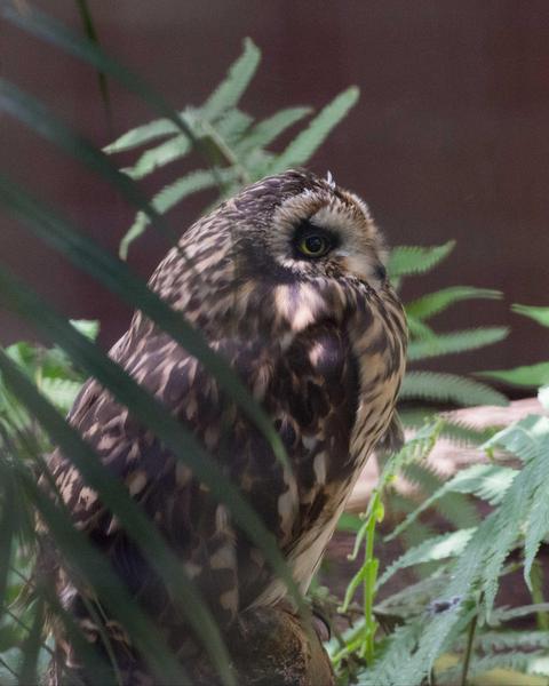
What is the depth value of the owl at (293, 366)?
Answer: It's 0.847 m away.
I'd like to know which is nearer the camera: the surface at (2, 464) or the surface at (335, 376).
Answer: the surface at (2, 464)
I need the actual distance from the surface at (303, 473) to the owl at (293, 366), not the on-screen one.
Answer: I get 0.056 m.
